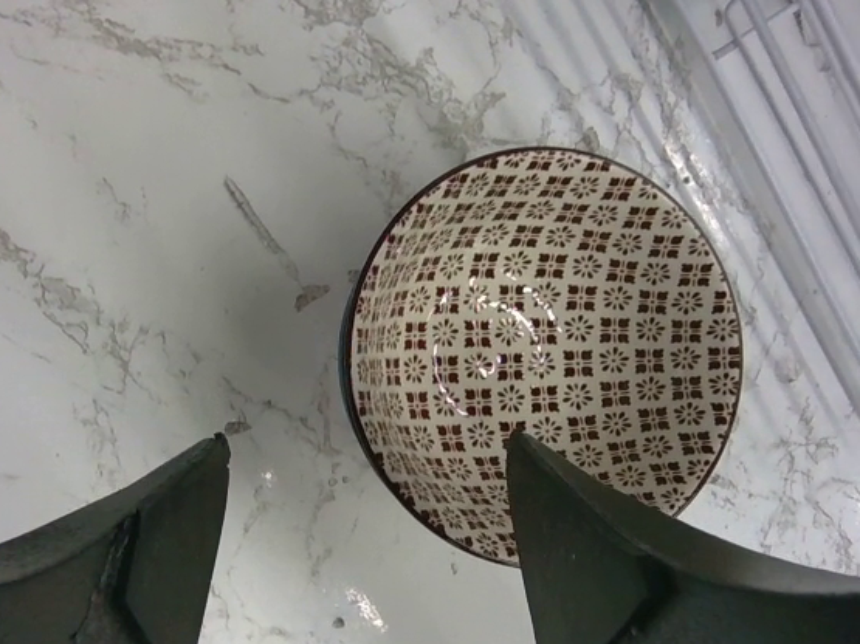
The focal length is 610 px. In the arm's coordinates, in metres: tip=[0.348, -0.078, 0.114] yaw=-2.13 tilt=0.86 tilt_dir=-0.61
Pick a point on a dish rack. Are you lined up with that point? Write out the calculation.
Dish rack: at (772, 65)
Where the gripper would land if it went straight down: (364, 442)
Gap right in the picture ≈ 0.182 m
Gap up in the picture ≈ 0.149 m
Picture right, in the arm's axes = (cos(yaw), sin(yaw)) = (cos(-2.13), sin(-2.13)) = (-0.531, -0.848)
Picture up, in the arm's axes = (-sin(yaw), cos(yaw)) = (0.848, -0.531)
Move = gap right · picture right + gap up · picture up = 0.182 · (-0.531, -0.848) + 0.149 · (0.848, -0.531) = (0.030, -0.233) m
New position = tip + move = (0.348, -0.078) + (0.030, -0.233) = (0.378, -0.311) m
Length of the move = √(0.030² + (-0.233)²) = 0.235 m
Lined up (within 0.02 m)? 0.235 ≥ 0.02, so no
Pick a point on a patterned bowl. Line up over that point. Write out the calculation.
Patterned bowl: at (541, 294)
Where the gripper would land if it went straight down: (364, 442)
Gap right in the picture ≈ 0.065 m
Gap up in the picture ≈ 0.044 m
Picture right, in the arm's axes = (cos(yaw), sin(yaw)) = (cos(-2.13), sin(-2.13)) = (-0.531, -0.848)
Picture up, in the arm's axes = (-sin(yaw), cos(yaw)) = (0.848, -0.531)
Move = gap right · picture right + gap up · picture up = 0.065 · (-0.531, -0.848) + 0.044 · (0.848, -0.531) = (0.003, -0.078) m
New position = tip + move = (0.348, -0.078) + (0.003, -0.078) = (0.351, -0.156) m
Length of the move = √(0.003² + (-0.078)²) = 0.078 m
Lined up already (within 0.02 m)? 0.078 ≥ 0.02, so no
